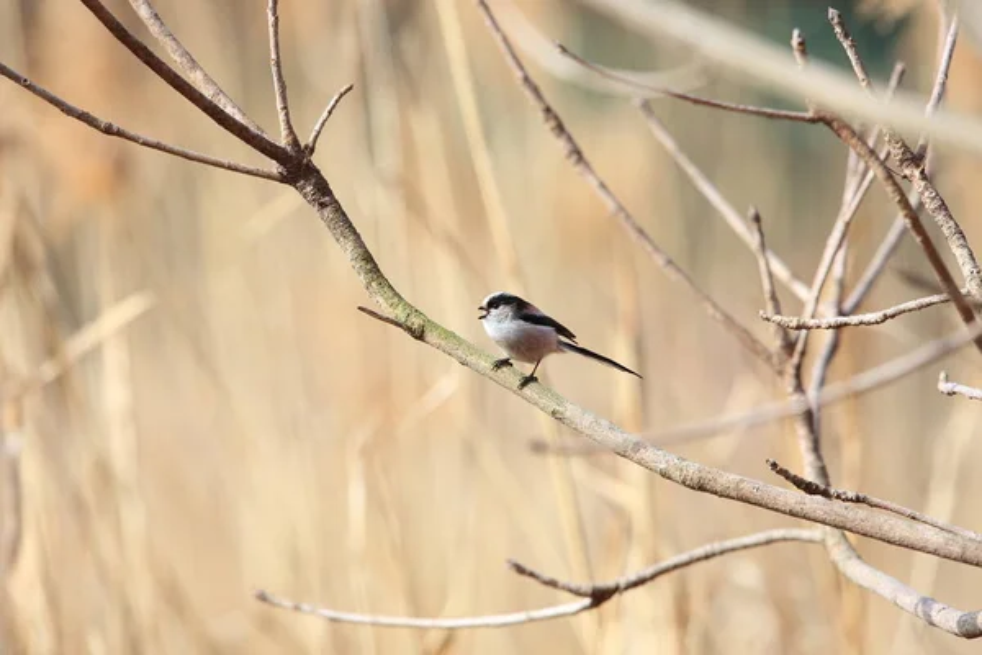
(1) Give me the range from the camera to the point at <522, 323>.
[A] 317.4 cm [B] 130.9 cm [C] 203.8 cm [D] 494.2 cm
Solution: B
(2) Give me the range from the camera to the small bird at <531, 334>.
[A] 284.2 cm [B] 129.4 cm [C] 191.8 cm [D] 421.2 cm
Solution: B
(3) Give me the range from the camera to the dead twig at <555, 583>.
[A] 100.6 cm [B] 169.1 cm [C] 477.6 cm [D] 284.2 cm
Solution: A
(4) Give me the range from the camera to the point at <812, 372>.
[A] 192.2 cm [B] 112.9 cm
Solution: B
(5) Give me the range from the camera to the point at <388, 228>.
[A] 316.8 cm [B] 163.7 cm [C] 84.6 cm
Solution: B
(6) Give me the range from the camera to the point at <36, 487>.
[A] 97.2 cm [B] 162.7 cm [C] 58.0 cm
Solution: B
